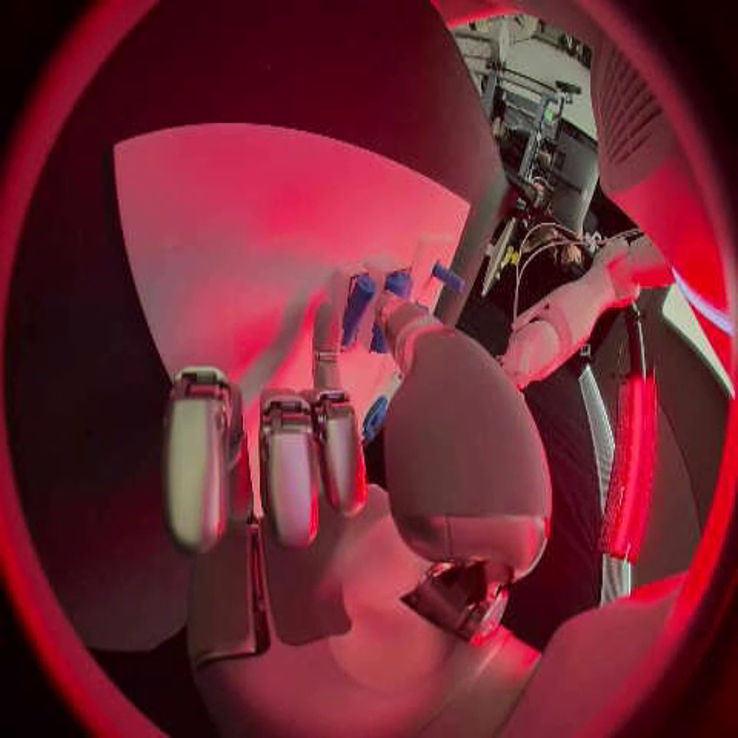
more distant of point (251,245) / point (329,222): Point (329,222)
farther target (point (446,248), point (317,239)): Point (446,248)
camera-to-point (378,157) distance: 4 inches
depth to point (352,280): 5 inches
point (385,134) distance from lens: 4 inches
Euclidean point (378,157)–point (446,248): 8 inches
